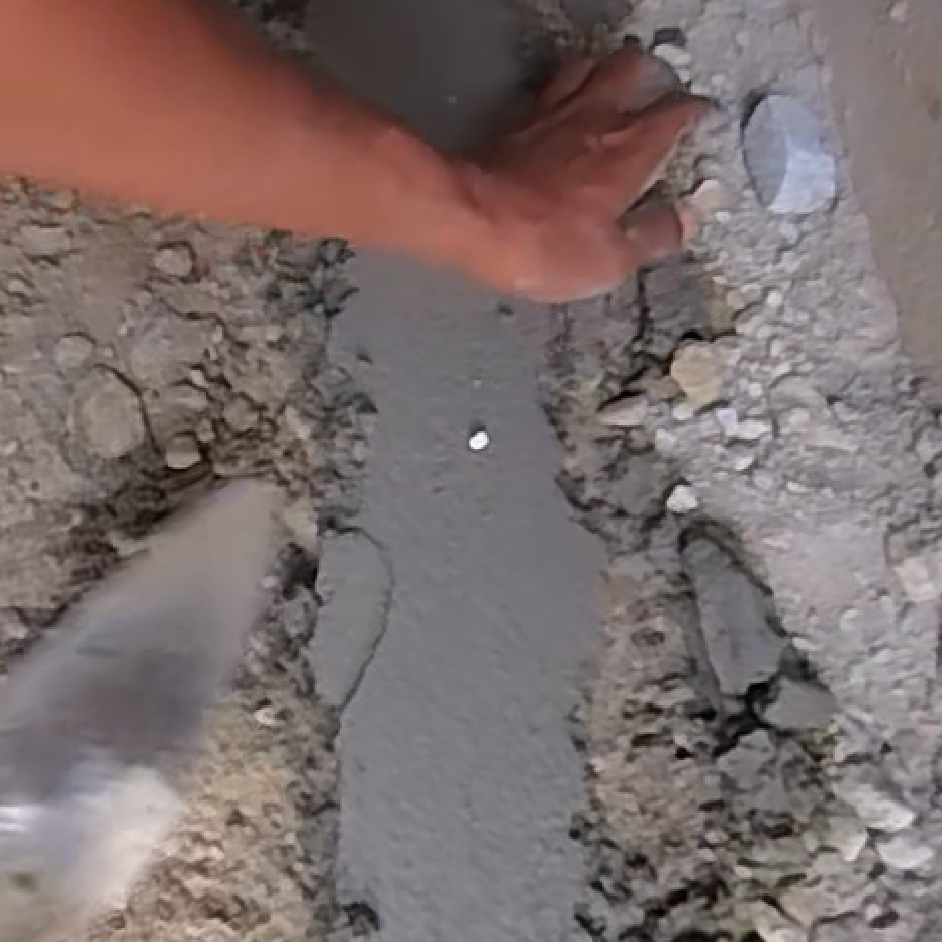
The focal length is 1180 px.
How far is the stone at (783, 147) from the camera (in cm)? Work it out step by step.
Edge pixels: (788, 94), (788, 216)
Physical size ≈ 5.5 cm
Size in the image = 216 - 94 = 122 px
Depth = focal length * physical size / size in the image = 1180 * 5.5 / 122 = 53.2 cm
